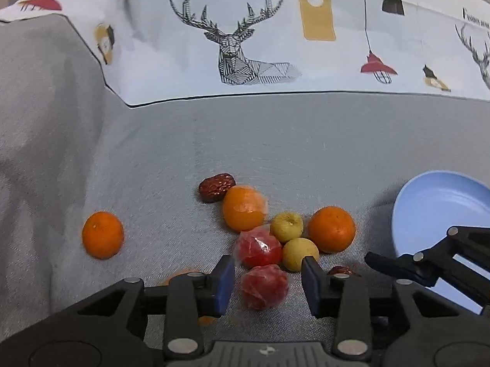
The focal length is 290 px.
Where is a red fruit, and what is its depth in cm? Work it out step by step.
Pixel: (263, 284)
Edges: (242, 292), (288, 282)
Apparent span = sqrt((288 - 242)**2 + (292 - 282)**2) = 47 px
Actual span ~ 3.1 cm
Distance = focal length * actual span / apparent span = 290 * 3.1 / 47 = 19.1 cm
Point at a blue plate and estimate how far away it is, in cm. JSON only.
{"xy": [438, 200], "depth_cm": 27.0}
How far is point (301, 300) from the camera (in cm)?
20.3
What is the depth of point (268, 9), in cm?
41.8
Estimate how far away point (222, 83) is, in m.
0.39
